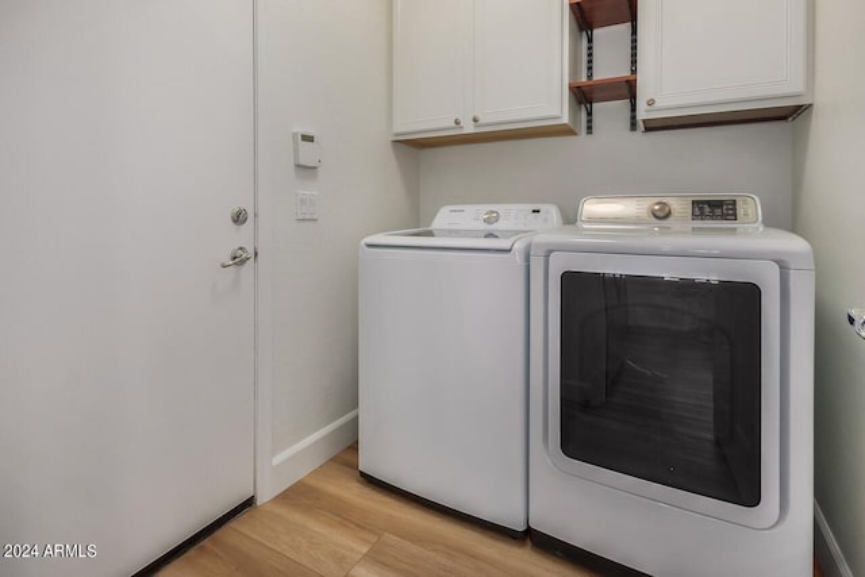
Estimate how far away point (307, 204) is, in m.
1.80
